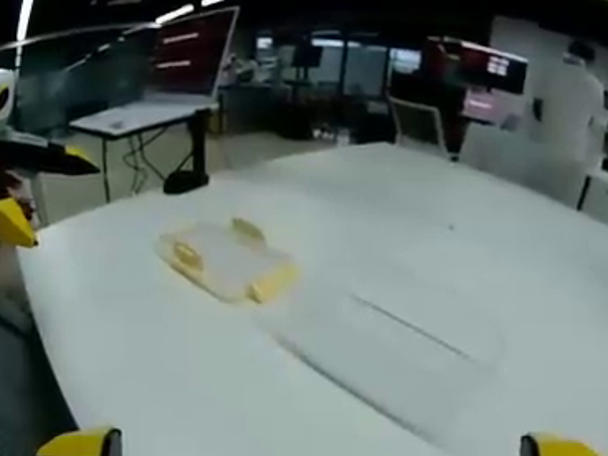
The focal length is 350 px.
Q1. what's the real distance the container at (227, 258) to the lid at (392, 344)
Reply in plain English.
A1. 8.9 inches

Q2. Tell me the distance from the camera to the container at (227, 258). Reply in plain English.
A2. About 16.8 inches.

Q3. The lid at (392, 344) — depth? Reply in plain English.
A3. It's 12.0 inches away.

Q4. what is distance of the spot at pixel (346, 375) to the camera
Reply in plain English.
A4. Around 10.6 inches.

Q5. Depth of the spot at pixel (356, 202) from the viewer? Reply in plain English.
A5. 25.1 inches, roughly.

